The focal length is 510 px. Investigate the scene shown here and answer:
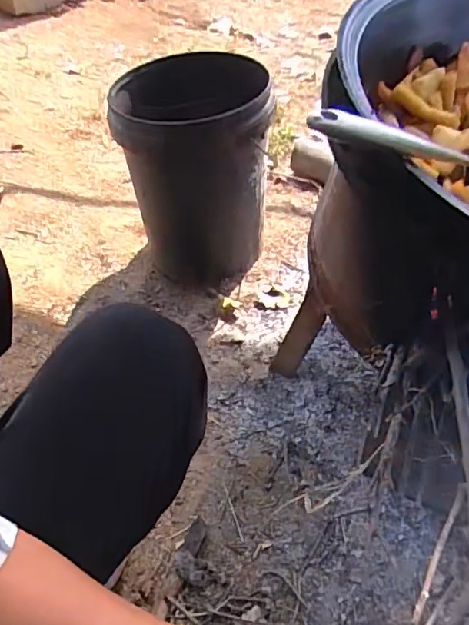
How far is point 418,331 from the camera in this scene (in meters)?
0.620

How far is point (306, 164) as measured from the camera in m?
1.436

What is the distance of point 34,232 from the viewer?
4.123ft

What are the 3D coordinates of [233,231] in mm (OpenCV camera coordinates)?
(-6, -157, 1059)

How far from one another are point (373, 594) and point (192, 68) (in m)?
0.970

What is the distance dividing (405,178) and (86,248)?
0.900 meters

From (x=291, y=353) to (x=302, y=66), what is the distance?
1.499 metres

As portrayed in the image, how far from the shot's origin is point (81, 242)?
1.242m

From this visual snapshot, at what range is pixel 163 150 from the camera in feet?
2.944

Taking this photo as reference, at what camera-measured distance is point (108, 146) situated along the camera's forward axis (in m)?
1.527

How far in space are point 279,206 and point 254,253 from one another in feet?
0.878

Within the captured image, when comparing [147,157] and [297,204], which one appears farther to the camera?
[297,204]

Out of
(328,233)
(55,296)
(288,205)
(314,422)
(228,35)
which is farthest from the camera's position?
(228,35)

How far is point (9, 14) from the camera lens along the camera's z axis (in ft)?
6.964

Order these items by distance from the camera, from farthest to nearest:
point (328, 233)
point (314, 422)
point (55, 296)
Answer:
point (55, 296)
point (314, 422)
point (328, 233)

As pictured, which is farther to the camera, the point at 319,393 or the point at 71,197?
the point at 71,197

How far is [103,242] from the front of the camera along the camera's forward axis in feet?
4.075

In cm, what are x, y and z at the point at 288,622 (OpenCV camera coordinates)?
(7.7, 44.9, 69.4)

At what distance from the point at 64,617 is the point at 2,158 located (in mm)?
1431

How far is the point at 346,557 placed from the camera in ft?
2.497

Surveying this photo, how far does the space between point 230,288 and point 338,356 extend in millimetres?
287

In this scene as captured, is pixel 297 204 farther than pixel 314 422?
Yes

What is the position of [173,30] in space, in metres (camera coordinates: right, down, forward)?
(-0.264, -1.162, 2.248)
